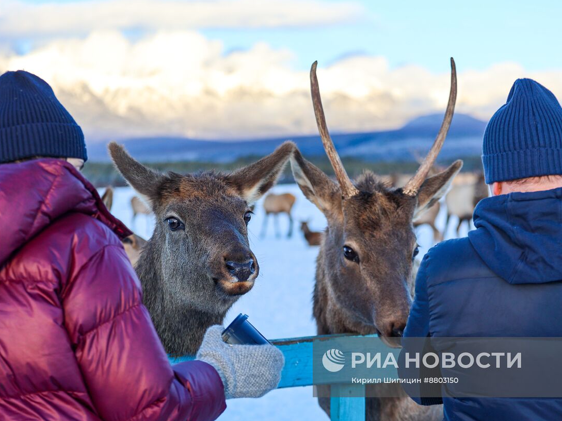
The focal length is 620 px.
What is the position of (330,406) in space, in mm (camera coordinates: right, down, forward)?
(305, 1220, 3814)

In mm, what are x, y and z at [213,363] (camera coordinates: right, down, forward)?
(-212, 483, 1957)

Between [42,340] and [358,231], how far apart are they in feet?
7.96

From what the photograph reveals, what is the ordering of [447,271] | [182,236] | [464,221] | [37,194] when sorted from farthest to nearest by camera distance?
[464,221] > [182,236] > [447,271] > [37,194]

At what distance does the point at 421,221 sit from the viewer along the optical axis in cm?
1947

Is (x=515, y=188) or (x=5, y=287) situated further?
(x=515, y=188)

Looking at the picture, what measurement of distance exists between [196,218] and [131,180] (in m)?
0.49

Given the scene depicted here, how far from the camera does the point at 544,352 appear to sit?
6.06 ft

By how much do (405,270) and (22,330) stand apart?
2454 mm

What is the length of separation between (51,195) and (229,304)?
1.71 meters

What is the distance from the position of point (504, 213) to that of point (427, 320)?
17.8 inches

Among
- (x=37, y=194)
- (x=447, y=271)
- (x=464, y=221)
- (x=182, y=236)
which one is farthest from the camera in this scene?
(x=464, y=221)

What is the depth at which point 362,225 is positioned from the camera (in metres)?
3.74

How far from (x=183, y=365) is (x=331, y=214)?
7.94 ft

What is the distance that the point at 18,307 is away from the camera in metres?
1.56

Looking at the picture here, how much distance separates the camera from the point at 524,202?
1.84 m

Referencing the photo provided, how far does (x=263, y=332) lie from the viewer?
8859 mm

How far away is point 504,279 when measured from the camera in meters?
1.83

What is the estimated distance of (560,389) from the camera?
5.98 ft

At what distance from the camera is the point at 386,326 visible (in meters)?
3.33

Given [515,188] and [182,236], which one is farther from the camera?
[182,236]

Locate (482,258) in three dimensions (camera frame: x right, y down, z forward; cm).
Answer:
(62, 15, 186)

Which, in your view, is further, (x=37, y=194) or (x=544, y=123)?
(x=544, y=123)
